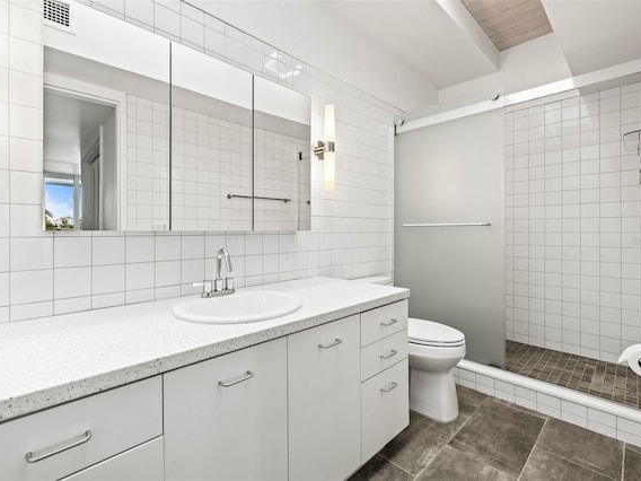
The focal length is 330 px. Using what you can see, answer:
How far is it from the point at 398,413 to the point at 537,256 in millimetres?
2087

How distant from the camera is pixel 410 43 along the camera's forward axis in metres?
2.52

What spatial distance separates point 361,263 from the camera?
246cm

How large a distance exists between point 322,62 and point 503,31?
1.62 meters

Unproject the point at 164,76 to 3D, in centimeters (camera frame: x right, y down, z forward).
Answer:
(-65, -68, 133)

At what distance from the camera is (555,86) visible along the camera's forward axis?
217 centimetres

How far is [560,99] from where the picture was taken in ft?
8.67

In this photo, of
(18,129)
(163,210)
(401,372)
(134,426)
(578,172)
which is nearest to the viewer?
(134,426)

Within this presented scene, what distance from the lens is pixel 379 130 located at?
2.62 metres

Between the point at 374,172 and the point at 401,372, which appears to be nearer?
the point at 401,372

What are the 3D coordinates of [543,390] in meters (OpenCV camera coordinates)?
(1.30, 0.88, 1.95)

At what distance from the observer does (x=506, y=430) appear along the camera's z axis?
178cm

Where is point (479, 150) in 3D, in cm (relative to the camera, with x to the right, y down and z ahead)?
(109, -62, 227)

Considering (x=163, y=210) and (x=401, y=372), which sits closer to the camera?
(x=163, y=210)

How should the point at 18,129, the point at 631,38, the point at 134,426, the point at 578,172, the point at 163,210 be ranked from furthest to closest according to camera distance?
the point at 578,172, the point at 631,38, the point at 163,210, the point at 18,129, the point at 134,426

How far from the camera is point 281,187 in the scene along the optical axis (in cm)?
179

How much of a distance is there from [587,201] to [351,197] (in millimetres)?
1890

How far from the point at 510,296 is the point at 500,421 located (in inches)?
56.9

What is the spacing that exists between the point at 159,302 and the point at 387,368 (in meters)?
1.04

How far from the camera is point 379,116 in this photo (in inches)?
102

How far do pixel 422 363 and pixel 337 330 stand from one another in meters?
0.86

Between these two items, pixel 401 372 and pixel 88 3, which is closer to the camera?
pixel 88 3

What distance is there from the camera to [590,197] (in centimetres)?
260
